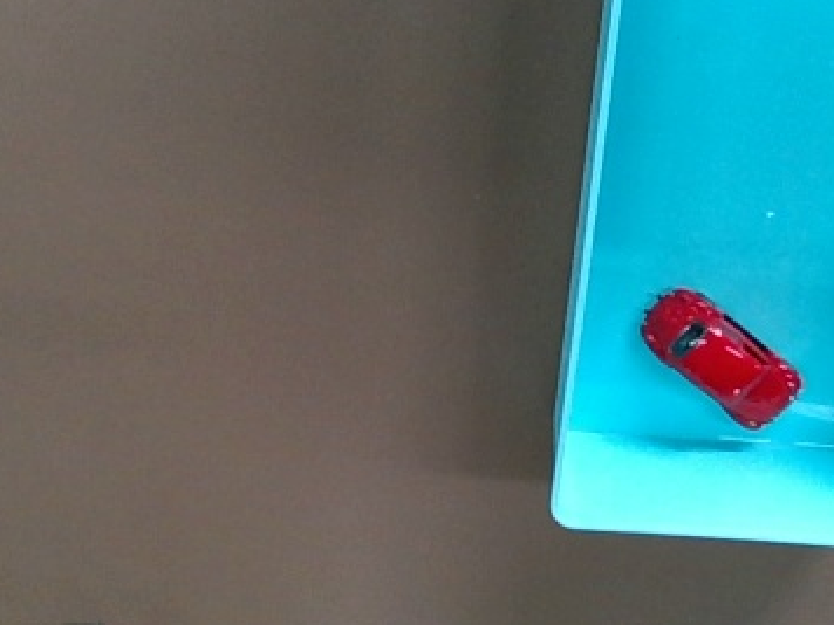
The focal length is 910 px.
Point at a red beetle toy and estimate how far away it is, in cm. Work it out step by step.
Position in the image: (718, 359)
Opposite edges: (653, 304), (784, 410)
Apparent size = √((784 − 653)² + (410 − 304)²) = 169 px
Physical size ≈ 9.8 cm
Distance from the camera = focal length × physical size / apparent size = 910 × 9.8 / 169 = 52.8 cm
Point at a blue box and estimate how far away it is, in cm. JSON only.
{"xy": [750, 485], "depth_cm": 53.1}
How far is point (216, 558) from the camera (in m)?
0.616
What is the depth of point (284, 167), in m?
0.529
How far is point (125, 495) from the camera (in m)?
0.602
